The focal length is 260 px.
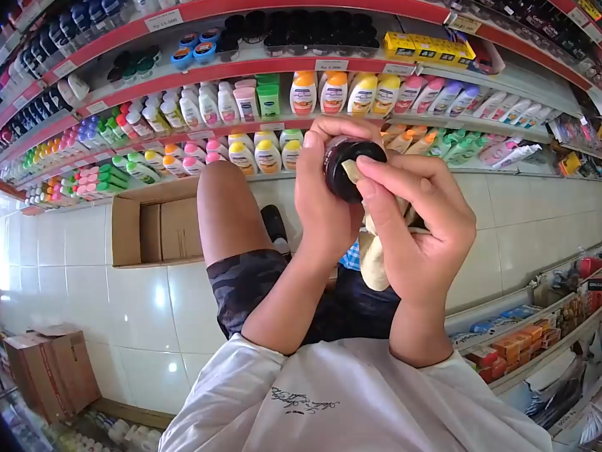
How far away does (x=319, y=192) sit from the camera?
18.9 cm

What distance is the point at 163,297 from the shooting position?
2165mm

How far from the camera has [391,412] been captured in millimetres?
210

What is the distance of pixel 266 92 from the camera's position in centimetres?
58.8

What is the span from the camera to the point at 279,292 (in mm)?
295

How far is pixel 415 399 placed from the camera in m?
0.238

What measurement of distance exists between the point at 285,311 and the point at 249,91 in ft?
1.717

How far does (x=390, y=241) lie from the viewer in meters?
0.166

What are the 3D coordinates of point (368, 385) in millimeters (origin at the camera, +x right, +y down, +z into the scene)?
(71, 188, 255)

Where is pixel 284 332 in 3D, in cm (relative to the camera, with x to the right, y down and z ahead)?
(-2.4, 13.2, 30.3)

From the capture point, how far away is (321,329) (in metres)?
0.424

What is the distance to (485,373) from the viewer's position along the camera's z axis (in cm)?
52.2

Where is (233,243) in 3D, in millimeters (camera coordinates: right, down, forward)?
(-117, 30, 437)

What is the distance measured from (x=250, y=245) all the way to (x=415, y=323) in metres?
0.302
